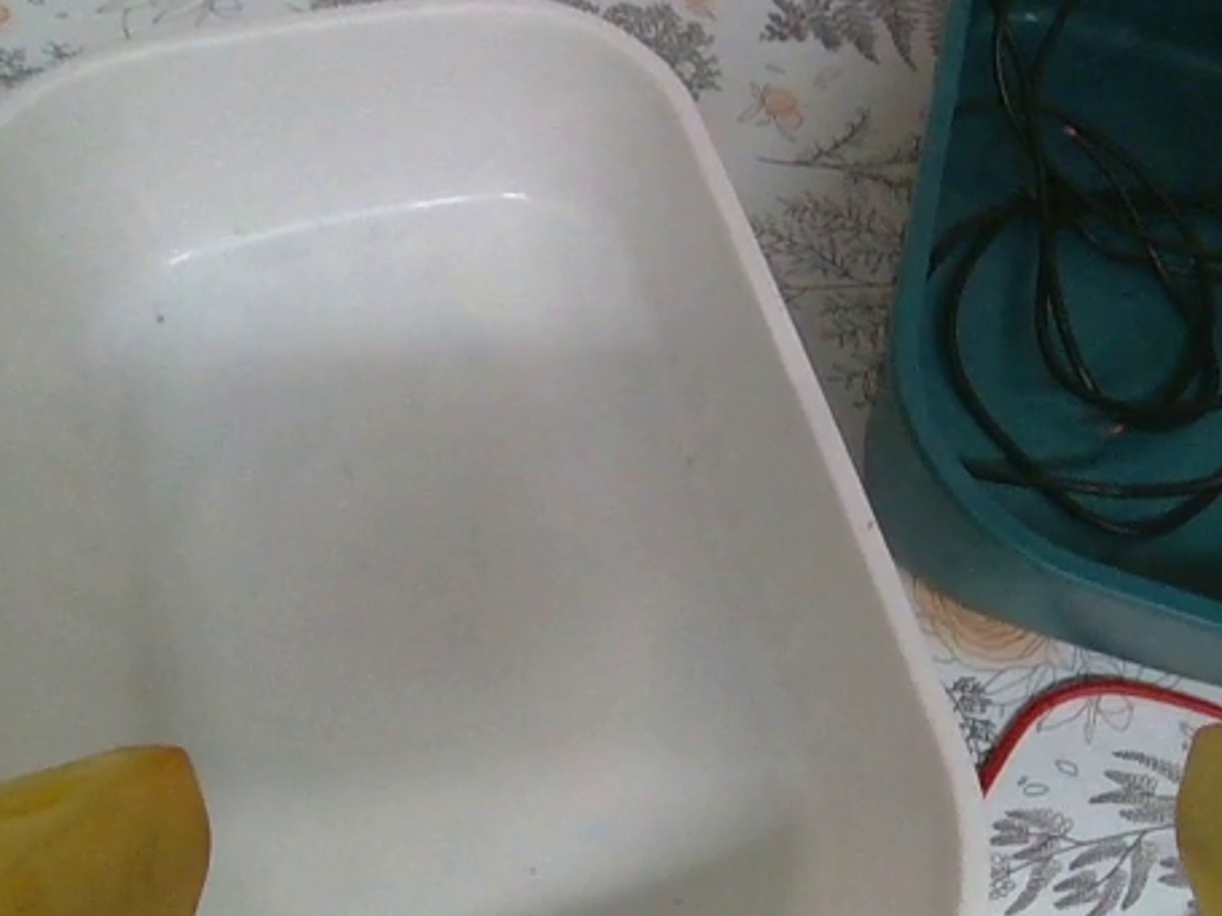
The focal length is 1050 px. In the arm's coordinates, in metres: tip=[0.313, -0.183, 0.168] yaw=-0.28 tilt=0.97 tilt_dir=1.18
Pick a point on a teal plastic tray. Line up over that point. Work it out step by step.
Teal plastic tray: pixel (1188, 57)
Where the gripper would land: (584, 907)
Error right in the image ≈ 0.199 m
Error up in the image ≈ 0.261 m
Image right, in the arm's axes = (cos(yaw), sin(yaw)) = (cos(-0.28), sin(-0.28)) = (0.961, -0.276)
Image up, in the arm's axes = (-sin(yaw), cos(yaw)) = (0.276, 0.961)
Move = error right × image right + error up × image up = 0.199 × (0.961, -0.276) + 0.261 × (0.276, 0.961) = (0.263, 0.196) m
New position = tip + move = (0.313, -0.183) + (0.263, 0.196) = (0.576, 0.013) m
Length of the move = √(0.263² + 0.196²) = 0.328 m
Already lined up (within 0.02 m)? 0.328 ≥ 0.02, so no
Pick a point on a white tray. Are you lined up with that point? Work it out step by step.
White tray: pixel (388, 466)
Where the gripper would land: (584, 907)
Error right in the image ≈ -0.052 m
Error up in the image ≈ 0.100 m
Image right, in the arm's axes = (cos(yaw), sin(yaw)) = (cos(-0.28), sin(-0.28)) = (0.961, -0.276)
Image up, in the arm's axes = (-sin(yaw), cos(yaw)) = (0.276, 0.961)
Move = error right × image right + error up × image up = -0.052 × (0.961, -0.276) + 0.100 × (0.276, 0.961) = (-0.022, 0.110) m
New position = tip + move = (0.313, -0.183) + (-0.022, 0.110) = (0.291, -0.073) m
Length of the move = √((-0.022)² + 0.110²) = 0.112 m
Lined up (within 0.02 m)? 0.112 ≥ 0.02, so no
